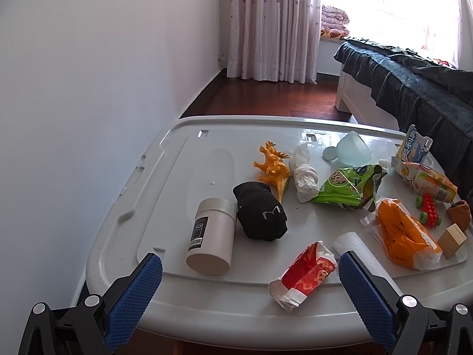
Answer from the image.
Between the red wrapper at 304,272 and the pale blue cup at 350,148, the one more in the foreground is the red wrapper.
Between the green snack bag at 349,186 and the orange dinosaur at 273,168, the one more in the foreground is the green snack bag.
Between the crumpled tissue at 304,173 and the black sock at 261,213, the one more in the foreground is the black sock.
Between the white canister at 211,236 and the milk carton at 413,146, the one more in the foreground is the white canister.
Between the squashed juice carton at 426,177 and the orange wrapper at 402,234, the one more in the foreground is the orange wrapper.
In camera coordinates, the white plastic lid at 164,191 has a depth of 327 mm.
